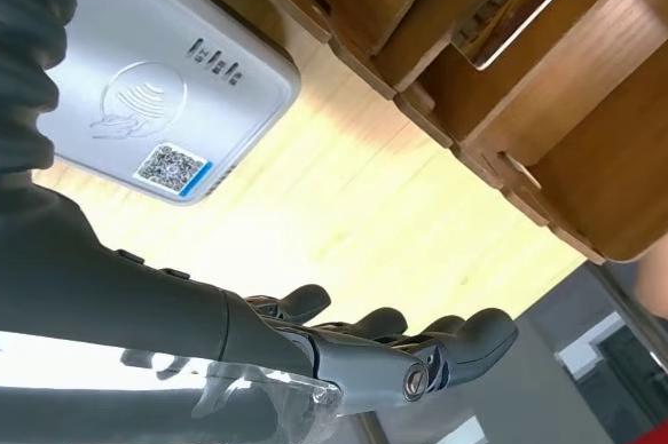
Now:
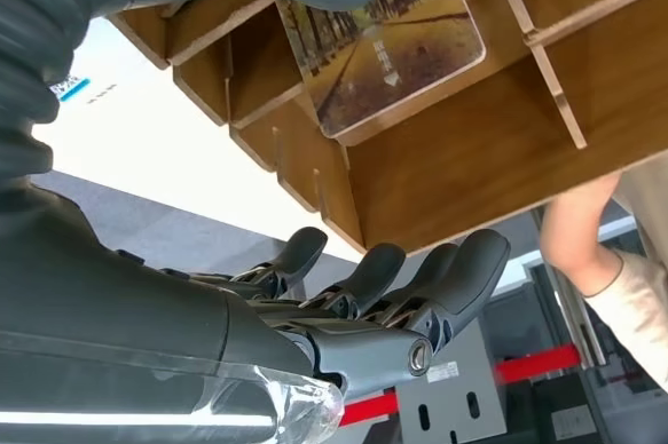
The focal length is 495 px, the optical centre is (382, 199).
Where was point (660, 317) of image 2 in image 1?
out of view
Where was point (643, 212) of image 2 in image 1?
out of view
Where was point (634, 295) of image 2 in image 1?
out of view
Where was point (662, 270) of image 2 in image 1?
out of view
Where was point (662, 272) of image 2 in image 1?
out of view
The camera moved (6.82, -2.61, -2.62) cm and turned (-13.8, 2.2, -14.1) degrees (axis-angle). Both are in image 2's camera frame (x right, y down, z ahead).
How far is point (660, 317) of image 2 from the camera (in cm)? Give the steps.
Same point in image 1: out of view, so can't triangulate
Depth ≈ 66.9 cm
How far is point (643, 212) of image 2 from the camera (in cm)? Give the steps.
Same point in image 1: out of view, so can't triangulate
Depth ≈ 75.2 cm
